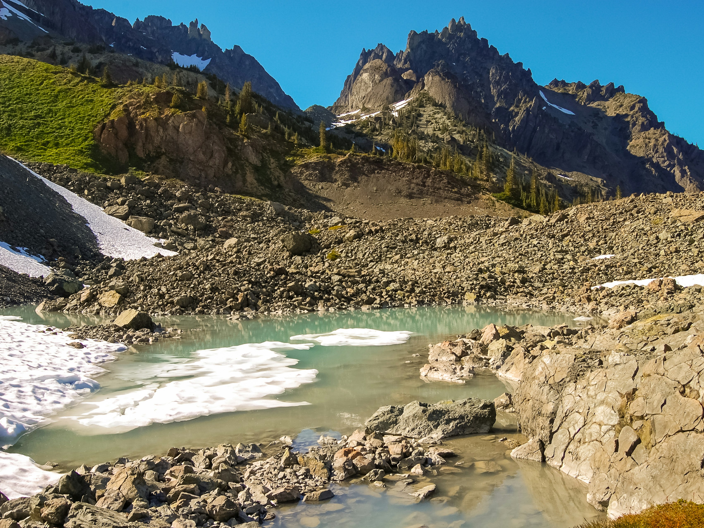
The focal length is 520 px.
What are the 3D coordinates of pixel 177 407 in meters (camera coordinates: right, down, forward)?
(-3.93, 3.25, 11.68)

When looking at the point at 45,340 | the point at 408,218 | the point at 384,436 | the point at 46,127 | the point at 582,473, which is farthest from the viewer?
the point at 46,127

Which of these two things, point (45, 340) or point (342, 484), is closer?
point (342, 484)

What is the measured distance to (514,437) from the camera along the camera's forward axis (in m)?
9.57

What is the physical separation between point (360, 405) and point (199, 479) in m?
5.45

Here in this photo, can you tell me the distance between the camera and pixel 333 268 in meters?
35.0

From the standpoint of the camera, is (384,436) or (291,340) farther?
(291,340)

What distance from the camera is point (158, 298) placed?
2884 centimetres

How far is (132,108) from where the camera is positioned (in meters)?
69.3

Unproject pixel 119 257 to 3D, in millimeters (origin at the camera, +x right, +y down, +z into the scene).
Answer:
(-18020, -532, 40031)

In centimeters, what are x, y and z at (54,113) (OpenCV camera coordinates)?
(-3898, -1982, 6766)

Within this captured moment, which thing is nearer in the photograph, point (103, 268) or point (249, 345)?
point (249, 345)

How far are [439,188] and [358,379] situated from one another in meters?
64.7

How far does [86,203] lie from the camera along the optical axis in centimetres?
4869

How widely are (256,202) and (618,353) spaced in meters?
54.7

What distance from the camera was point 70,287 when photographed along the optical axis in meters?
32.7

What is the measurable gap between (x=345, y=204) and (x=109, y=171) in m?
29.4

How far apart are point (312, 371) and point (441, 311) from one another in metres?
14.1

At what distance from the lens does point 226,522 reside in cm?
645

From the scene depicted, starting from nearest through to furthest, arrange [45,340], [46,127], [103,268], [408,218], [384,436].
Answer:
[384,436]
[45,340]
[103,268]
[408,218]
[46,127]

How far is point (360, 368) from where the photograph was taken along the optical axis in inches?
628

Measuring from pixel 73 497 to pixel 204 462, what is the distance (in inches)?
81.7

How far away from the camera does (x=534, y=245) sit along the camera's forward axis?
36928 millimetres
